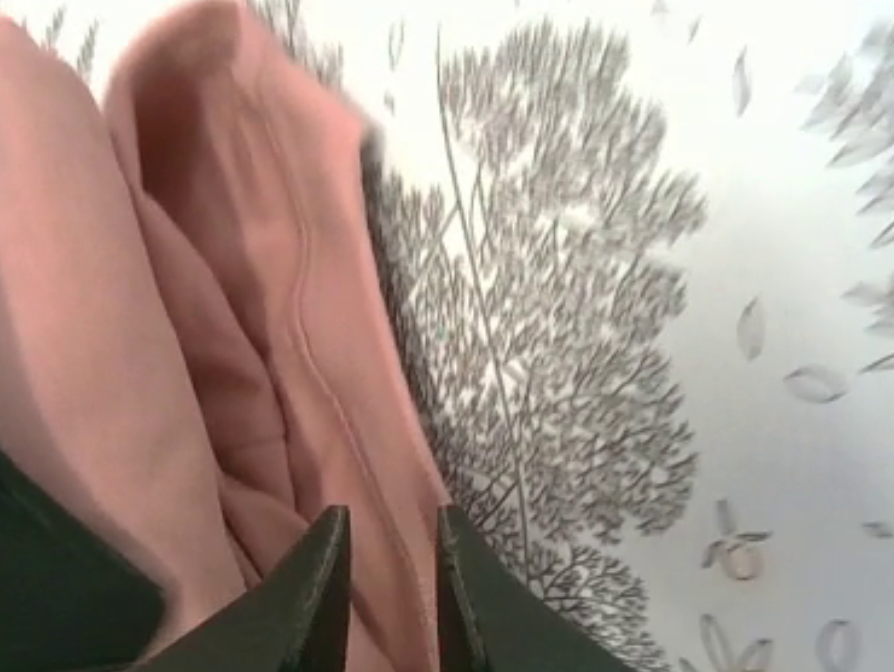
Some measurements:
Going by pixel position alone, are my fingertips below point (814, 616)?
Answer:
no
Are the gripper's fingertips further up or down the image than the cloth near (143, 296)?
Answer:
down
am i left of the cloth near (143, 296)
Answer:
no
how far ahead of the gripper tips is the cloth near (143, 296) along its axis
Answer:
around 0.035 meters
